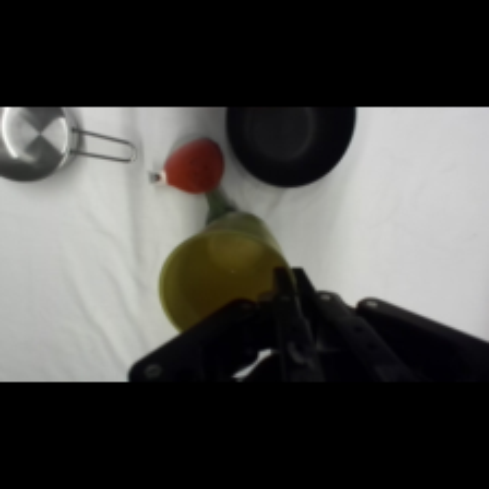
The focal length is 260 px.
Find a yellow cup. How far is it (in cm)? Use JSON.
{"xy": [215, 280], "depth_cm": 20.8}
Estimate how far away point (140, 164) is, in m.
0.404
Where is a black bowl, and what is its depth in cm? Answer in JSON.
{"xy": [291, 142], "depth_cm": 41.5}
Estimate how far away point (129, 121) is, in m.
0.388
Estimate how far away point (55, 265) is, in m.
0.429
